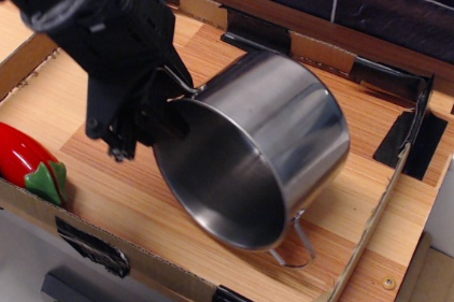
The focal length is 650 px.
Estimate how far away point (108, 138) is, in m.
0.313
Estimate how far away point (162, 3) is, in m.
0.318
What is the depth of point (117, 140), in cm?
31.7
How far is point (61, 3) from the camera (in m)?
0.292
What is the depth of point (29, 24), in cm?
29.6
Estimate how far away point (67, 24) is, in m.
0.290
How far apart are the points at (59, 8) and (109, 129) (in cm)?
6.2
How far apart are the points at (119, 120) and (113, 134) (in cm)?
1.4
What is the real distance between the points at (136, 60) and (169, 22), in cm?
2.5
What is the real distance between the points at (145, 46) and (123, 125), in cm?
4.4
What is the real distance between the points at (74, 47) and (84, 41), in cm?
0.8
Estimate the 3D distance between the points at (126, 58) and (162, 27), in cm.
2.4
